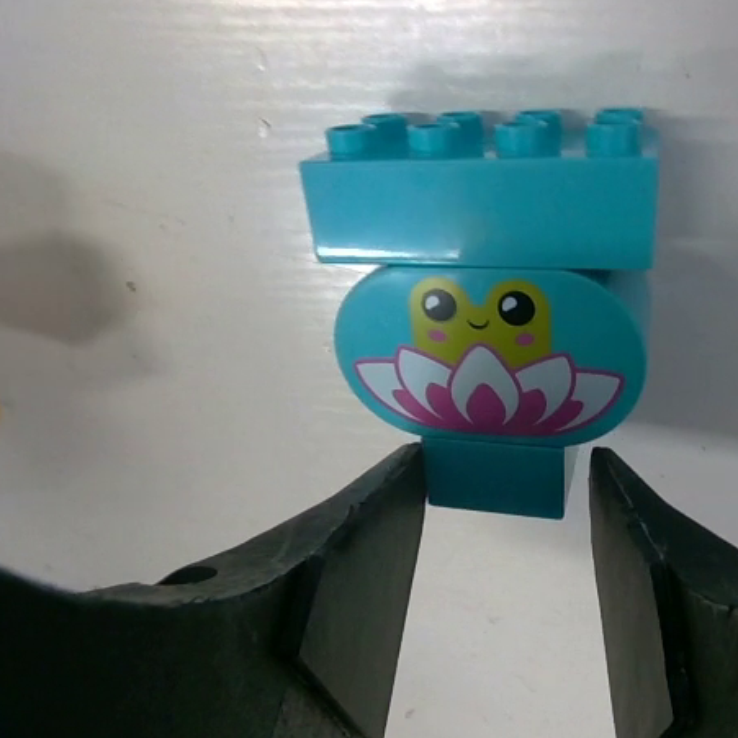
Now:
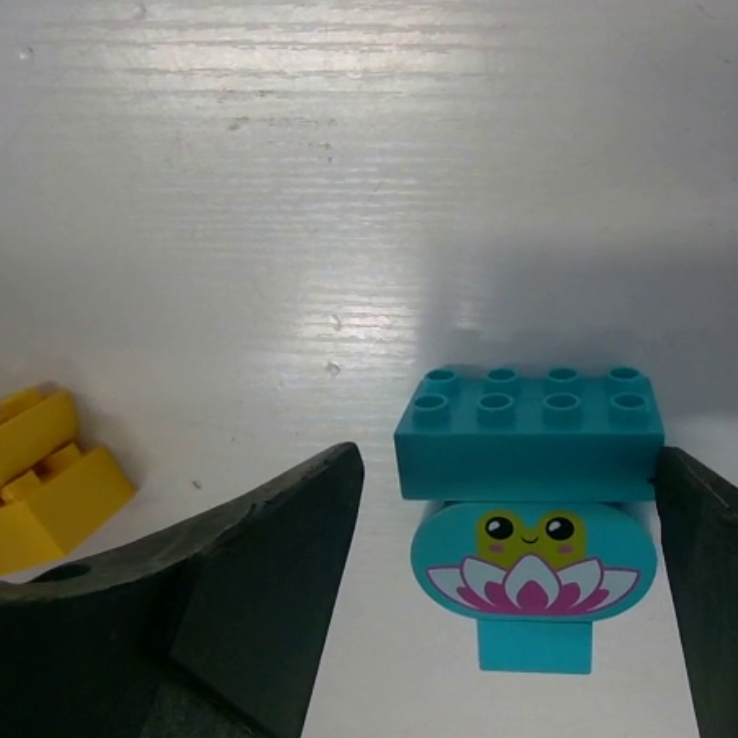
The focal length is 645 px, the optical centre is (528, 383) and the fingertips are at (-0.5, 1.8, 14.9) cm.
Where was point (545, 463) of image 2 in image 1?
[495, 203]
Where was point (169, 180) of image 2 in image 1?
out of view
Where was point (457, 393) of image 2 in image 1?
[392, 124]
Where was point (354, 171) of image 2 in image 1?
out of view
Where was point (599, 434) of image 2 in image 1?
[568, 161]
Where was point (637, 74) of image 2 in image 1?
out of view
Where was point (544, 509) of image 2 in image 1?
[495, 279]
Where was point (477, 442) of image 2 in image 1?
[404, 173]
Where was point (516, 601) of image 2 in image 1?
[466, 413]
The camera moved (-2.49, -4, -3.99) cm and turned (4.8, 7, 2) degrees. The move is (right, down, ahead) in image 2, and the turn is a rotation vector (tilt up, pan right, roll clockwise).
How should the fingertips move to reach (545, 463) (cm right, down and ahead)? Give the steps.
In image 1: (495, 203)
Lens distortion: small
With the camera's turn undone = (495, 203) rotated by (-4.8, -7, -2) degrees = (411, 261)
Parallax in y = 261 − 463 = -202 px
Pixels from centre = 261 − 383 = -122 px
Depth = (focal length × move down − pixels from centre × move ahead) ÷ parallax = (645 × (-4) − (-122) × (-3.99)) ÷ (-202) = (-2580 − 486.78) ÷ (-202) = -3066.78 ÷ (-202) = 15.2 cm
Right of the camera = (x − centre x) × depth ÷ focal length = (545 − 528) × 15.2 ÷ 645 = 0.4 cm
Down from the camera = (y − centre y) × depth ÷ focal length = (463 − 383) × 15.2 ÷ 645 = 1.9 cm
Offset = (right, down, depth) − fingertips = (0.4, 1.9, 15.2) − (-0.5, 1.8, 14.9) = (0.9, 0.1, 0.3) cm
Between the fingers? yes
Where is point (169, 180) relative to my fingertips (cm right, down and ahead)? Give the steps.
In image 1: out of view, so can't triangulate
Depth ≈ 16.2 cm
Right of the camera = (x − centre x) × depth ÷ focal length = (169 − 528) × 16.2 ÷ 645 = -9.0 cm
Down from the camera = (y − centre y) × depth ÷ focal length = (180 − 383) × 16.2 ÷ 645 = -5.1 cm
Offset = (right, down, depth) − fingertips = (-9.0, -5.1, 16.2) − (-0.5, 1.8, 14.9) = (-8.5, -6.9, 1.3) cm
Between the fingers? no
